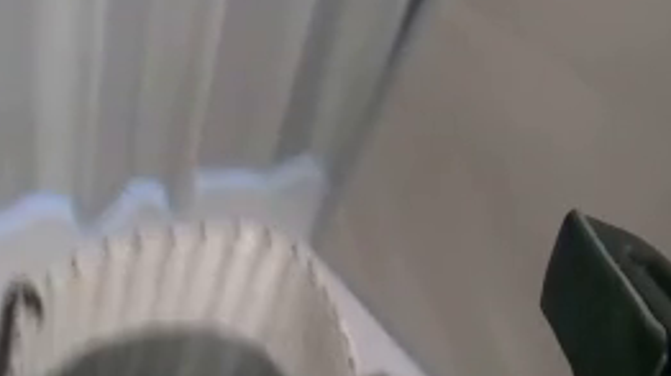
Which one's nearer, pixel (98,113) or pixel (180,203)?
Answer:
Pixel (98,113).
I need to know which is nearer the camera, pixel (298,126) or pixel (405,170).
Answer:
Pixel (405,170).
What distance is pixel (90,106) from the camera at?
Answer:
1.42 metres.
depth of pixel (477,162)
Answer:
1.42 metres.
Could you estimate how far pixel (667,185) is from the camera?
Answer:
1.18 metres.
